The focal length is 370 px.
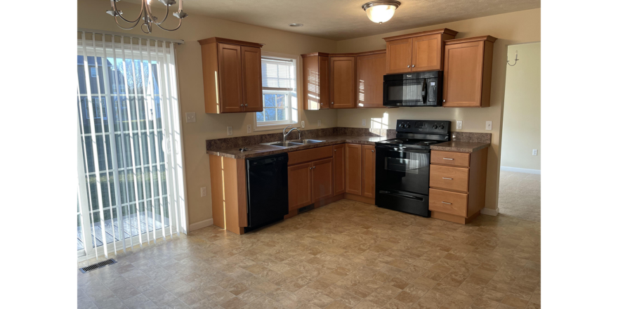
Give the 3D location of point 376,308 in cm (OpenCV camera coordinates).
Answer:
(46, 105, 253)

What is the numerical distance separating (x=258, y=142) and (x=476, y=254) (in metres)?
2.78

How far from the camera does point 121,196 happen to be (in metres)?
3.52

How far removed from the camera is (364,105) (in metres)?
5.28

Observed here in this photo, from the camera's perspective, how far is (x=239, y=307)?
2.58 metres

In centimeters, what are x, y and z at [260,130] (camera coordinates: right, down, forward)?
(-63, -30, 477)

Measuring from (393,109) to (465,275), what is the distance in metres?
2.80

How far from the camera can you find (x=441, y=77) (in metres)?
4.40

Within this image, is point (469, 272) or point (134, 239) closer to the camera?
point (469, 272)

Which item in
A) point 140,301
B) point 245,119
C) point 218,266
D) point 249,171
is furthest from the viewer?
point 245,119

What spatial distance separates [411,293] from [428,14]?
9.74 ft

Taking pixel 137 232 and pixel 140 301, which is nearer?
pixel 140 301

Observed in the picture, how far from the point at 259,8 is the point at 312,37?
1.77m

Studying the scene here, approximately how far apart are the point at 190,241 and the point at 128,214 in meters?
0.66

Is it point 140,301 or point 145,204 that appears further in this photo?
point 145,204

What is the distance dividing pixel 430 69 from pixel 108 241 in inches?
155

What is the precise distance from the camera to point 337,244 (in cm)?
369

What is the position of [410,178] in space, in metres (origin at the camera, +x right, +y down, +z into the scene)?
(1.23, 0.28, 4.47)

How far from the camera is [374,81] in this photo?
202 inches

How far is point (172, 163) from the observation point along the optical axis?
12.8ft

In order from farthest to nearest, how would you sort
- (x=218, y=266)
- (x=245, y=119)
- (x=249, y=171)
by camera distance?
(x=245, y=119) > (x=249, y=171) > (x=218, y=266)

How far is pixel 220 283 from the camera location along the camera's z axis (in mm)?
2928

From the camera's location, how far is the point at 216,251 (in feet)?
11.6
